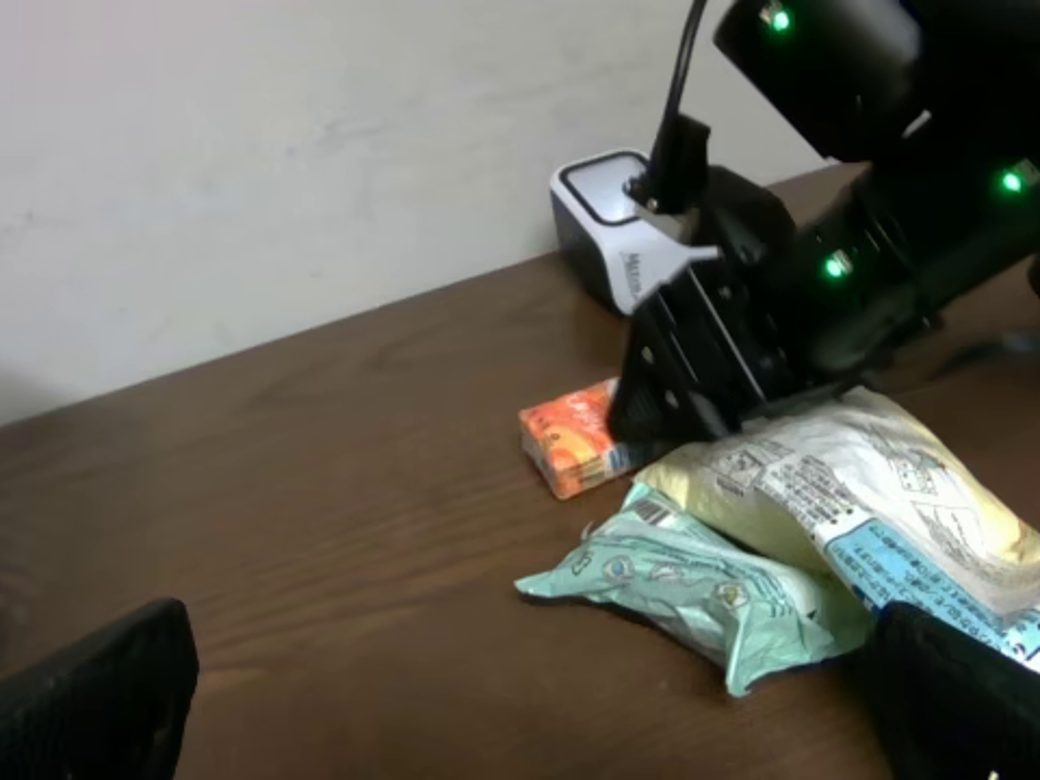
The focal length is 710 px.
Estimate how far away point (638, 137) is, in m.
0.61
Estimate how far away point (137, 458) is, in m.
0.46
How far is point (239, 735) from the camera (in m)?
0.27
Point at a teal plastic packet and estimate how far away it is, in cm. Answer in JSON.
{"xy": [770, 618], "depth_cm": 24.2}
